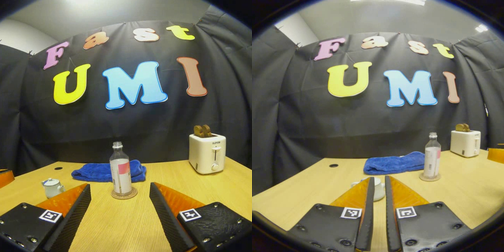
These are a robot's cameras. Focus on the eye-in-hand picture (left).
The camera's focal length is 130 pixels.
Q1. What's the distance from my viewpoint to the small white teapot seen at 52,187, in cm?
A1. 26.3

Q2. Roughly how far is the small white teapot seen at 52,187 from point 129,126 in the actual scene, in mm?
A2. 484

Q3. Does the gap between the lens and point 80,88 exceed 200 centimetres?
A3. Nope

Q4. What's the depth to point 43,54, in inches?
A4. 29.9

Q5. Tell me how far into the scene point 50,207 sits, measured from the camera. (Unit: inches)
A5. 2.6

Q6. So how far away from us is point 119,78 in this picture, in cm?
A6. 65.9

